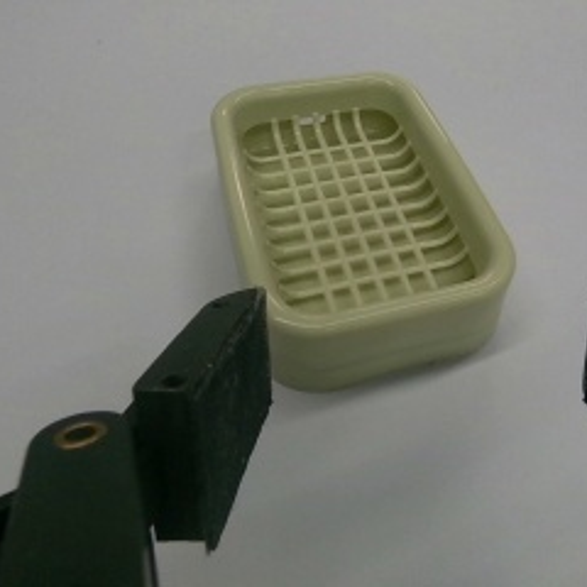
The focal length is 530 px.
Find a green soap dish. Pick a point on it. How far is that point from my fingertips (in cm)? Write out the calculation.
Where the fingertips would meet: pixel (419, 329), depth ≈ 11.4 cm
Green soap dish: pixel (375, 250), depth ≈ 19.2 cm
Ahead = object depth - fingertip depth = 19.2 - 11.4 = 7.8 cm
Right of the fingertips ≈ -0.9 cm
Down from the fingertips ≈ -2.3 cm
Total distance = √(ahead² + right² + down²) = √(7.8² + (-0.9)² + (-2.3)²) = 8.2 cm
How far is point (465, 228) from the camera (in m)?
0.18
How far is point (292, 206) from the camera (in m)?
0.20
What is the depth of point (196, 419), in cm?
6.9
